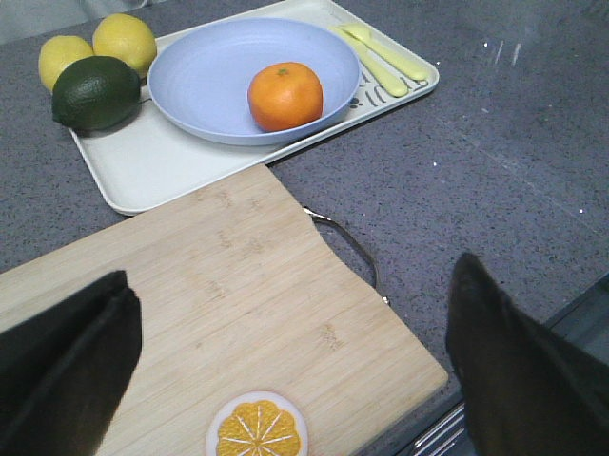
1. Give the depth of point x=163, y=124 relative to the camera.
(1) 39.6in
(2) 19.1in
(2) 19.1in
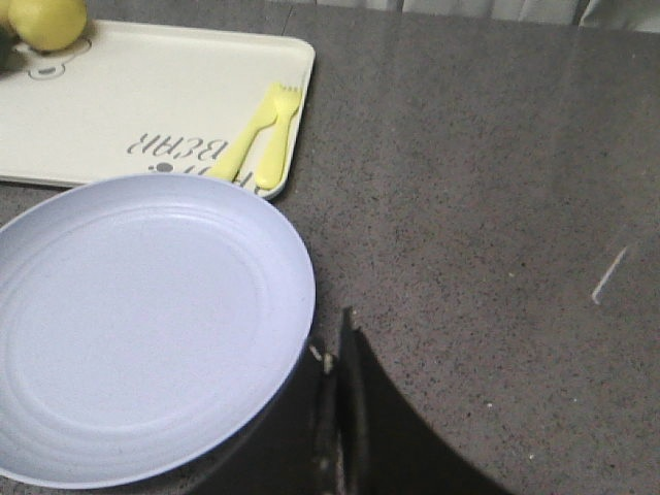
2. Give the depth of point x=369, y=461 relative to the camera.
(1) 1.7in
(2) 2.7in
(2) 2.7in
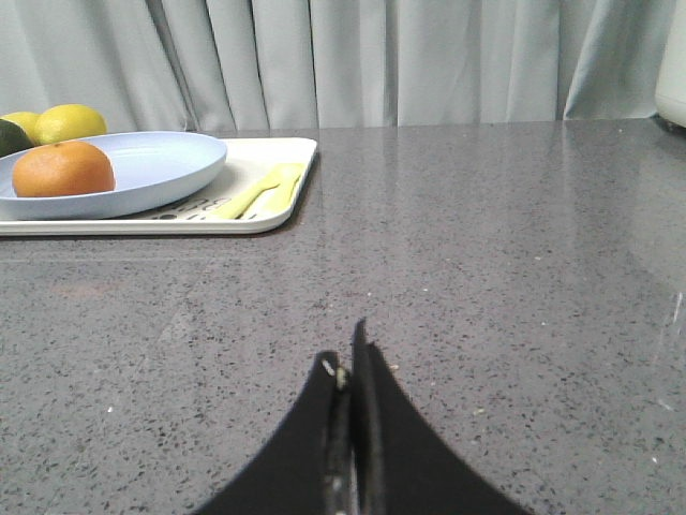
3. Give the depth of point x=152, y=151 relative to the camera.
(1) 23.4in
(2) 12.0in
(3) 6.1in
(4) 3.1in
(1) 23.4in
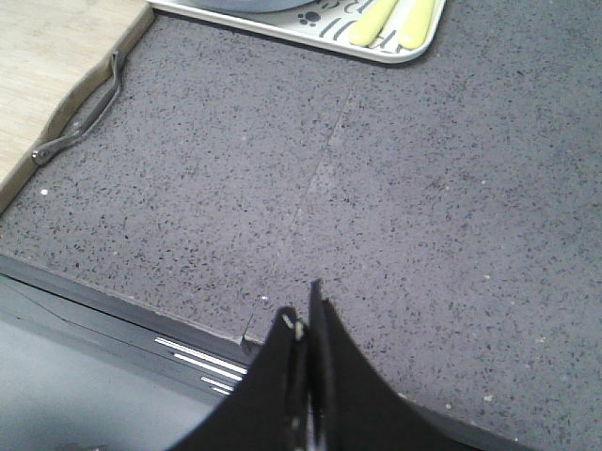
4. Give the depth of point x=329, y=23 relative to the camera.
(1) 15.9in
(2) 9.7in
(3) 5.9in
(1) 15.9in
